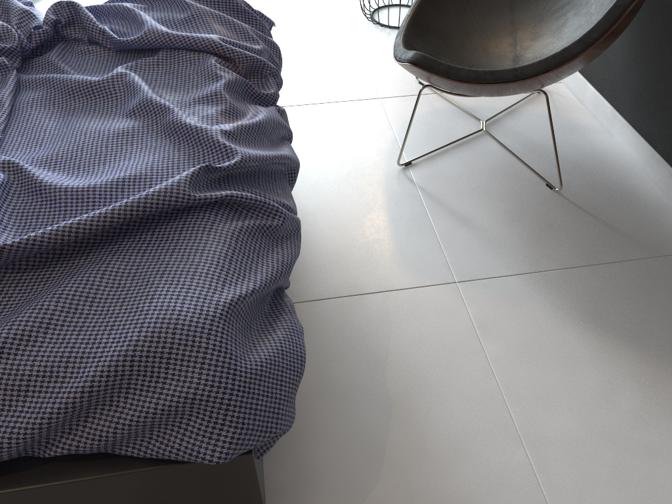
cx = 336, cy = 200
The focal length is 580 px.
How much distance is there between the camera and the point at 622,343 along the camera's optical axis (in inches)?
62.4

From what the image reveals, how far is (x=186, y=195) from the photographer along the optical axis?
1164mm

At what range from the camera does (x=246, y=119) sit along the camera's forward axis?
4.96ft

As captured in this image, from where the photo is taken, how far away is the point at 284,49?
2910mm

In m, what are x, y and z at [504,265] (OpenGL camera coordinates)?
(0.53, -0.20, -1.80)

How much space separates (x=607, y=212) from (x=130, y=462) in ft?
5.47

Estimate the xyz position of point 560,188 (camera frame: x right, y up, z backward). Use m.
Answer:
(0.79, 0.04, -2.04)

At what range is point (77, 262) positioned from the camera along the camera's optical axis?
1.14m

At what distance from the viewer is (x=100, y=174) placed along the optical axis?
132 centimetres

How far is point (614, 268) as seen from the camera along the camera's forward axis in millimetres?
1794

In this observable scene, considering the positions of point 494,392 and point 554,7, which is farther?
point 554,7

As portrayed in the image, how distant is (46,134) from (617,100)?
6.62 ft

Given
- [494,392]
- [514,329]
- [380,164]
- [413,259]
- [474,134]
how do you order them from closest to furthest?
[494,392] < [514,329] < [413,259] < [380,164] < [474,134]

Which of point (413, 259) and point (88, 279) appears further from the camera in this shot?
point (413, 259)

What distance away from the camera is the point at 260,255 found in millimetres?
1210

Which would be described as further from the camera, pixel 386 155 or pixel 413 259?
pixel 386 155

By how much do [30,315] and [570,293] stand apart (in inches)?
55.9

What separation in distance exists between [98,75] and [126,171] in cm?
49

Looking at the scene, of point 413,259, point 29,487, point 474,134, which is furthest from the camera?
point 474,134

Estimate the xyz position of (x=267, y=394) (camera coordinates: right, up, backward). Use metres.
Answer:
(-0.12, -0.35, -1.04)

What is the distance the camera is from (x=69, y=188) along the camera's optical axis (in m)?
1.25

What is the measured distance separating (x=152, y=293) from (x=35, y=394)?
246mm

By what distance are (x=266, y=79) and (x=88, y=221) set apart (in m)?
0.77
